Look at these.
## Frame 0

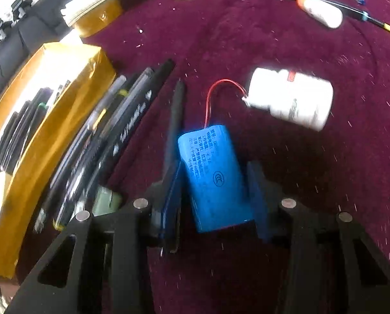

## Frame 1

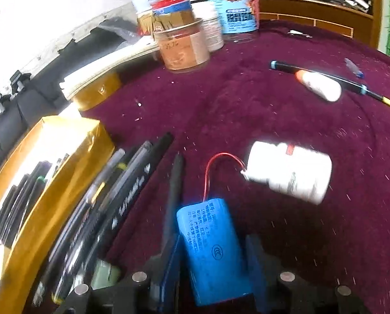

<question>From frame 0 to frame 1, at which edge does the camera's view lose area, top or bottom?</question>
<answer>bottom</answer>
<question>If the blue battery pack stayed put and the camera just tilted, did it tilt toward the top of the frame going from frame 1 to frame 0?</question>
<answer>no</answer>
